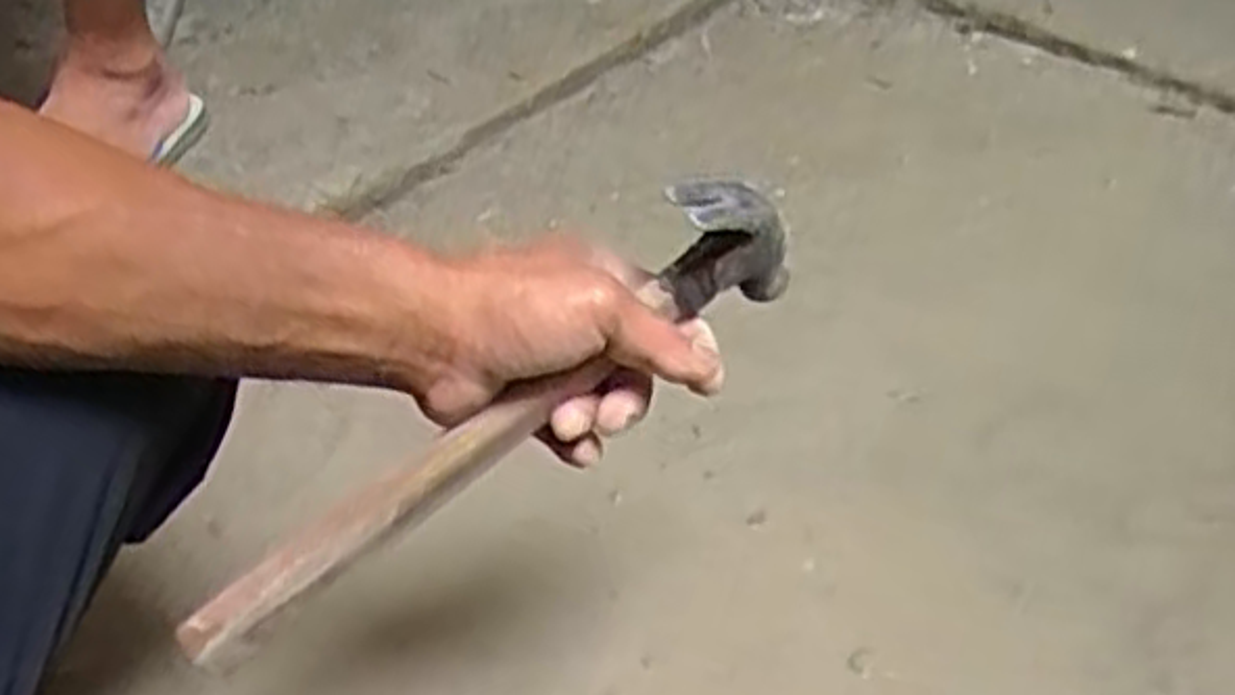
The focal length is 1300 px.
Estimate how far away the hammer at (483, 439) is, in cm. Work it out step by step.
Edge pixels: (178, 625), (780, 216)
Real size across the line of sight: about 31.7 cm
Size in the image = sqrt((780 - 178)^2 + (625 - 216)^2) = 728 px
Depth = focal length * real size / size in the image = 1300 * 31.7 / 728 = 56.6 cm
